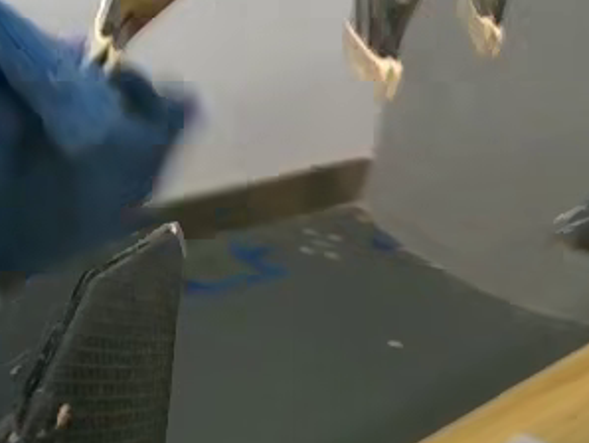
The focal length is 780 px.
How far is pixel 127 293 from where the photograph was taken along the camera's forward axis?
0.293ft

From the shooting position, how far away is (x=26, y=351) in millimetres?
75

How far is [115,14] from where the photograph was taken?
0.21 m

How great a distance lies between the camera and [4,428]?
6.7 cm

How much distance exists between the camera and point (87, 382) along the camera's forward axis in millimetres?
77

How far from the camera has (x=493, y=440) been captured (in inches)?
13.54

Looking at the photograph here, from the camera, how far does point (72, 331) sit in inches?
3.02

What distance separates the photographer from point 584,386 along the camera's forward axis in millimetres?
382
